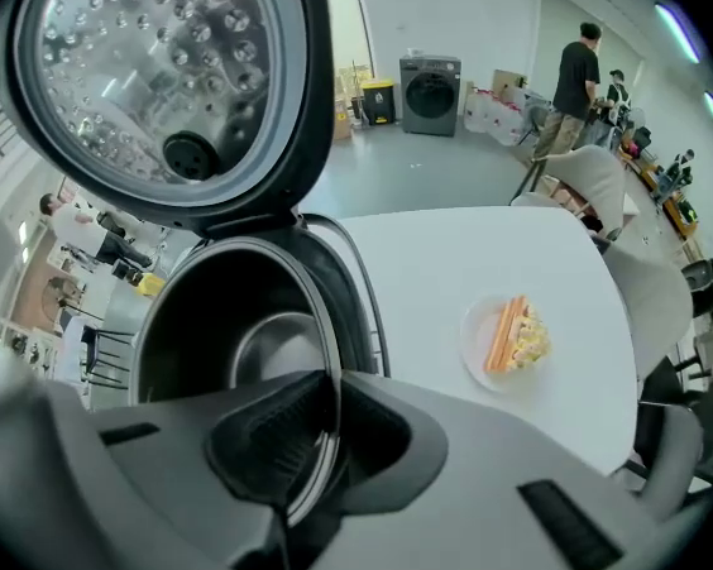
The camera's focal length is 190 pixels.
What's the range from the camera to point (438, 180)? Say it as you would aloud.
Answer: one hundred forty-eight centimetres
Tell me how far into the scene point (494, 168) sits, measured from the camera. Say it as you would aloud.
Answer: one hundred forty-seven centimetres
Seen from the camera, which is farther off, point (408, 125) or point (240, 191)?
Answer: point (408, 125)
400 centimetres — is point (341, 137) closer than that to the camera?
Answer: yes
Point (488, 200) is how far from the camera? Say it as you would aloud.
Answer: one hundred thirty-four centimetres
Point (488, 200) from point (240, 191), distance? Say it as you would aloud.
Answer: one hundred eighty centimetres
What's the z-distance of point (368, 134) from the camera? Say it as you would aloud.
Answer: one hundred ninety-four centimetres
